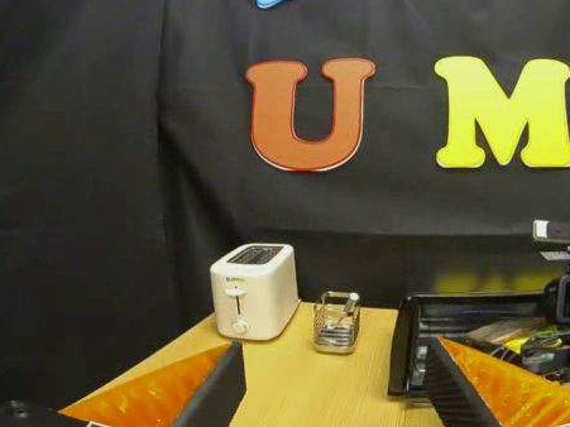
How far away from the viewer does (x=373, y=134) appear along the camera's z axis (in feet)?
2.794

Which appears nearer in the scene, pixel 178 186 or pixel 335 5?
pixel 335 5

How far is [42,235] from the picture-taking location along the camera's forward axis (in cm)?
74.0

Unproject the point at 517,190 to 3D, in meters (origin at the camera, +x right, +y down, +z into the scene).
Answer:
(0.494, -0.047, 0.759)

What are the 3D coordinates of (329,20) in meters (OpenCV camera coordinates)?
(0.094, -0.521, 0.860)

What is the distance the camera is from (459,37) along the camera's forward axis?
787mm

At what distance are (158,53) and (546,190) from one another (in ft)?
3.251

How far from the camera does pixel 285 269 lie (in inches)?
28.49

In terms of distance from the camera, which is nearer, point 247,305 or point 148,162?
point 247,305

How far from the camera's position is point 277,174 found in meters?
0.921

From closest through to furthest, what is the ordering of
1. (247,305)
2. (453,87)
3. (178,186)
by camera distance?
1. (247,305)
2. (453,87)
3. (178,186)

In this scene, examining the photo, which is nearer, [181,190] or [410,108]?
[410,108]

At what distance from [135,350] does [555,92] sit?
1.229 metres

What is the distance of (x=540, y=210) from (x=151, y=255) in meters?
0.911

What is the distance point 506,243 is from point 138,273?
0.846 m

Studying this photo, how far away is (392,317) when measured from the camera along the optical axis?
2.540 ft

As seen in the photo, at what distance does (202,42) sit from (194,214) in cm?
49.3

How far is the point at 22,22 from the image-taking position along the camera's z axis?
2.026 feet

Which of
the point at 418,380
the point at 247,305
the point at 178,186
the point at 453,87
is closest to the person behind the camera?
the point at 418,380

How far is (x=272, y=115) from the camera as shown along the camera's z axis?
0.912 m

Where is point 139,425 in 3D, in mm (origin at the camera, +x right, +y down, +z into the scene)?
(-42, 67, 93)

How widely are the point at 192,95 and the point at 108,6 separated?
1.096 feet

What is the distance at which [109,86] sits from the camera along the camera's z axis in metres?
0.817
